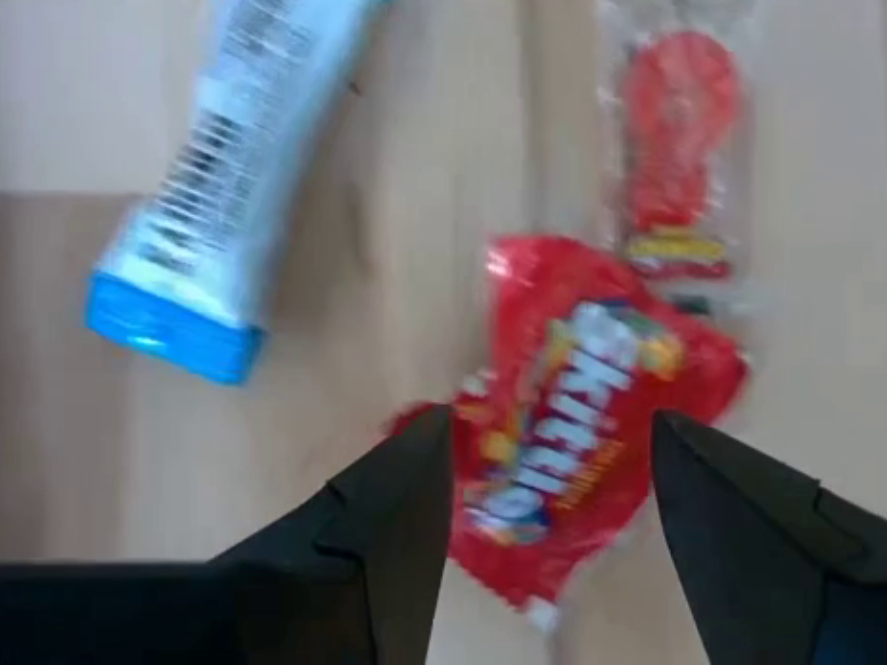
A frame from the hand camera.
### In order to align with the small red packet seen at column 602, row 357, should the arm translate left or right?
right

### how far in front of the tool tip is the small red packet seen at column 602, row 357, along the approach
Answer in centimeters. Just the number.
2.1

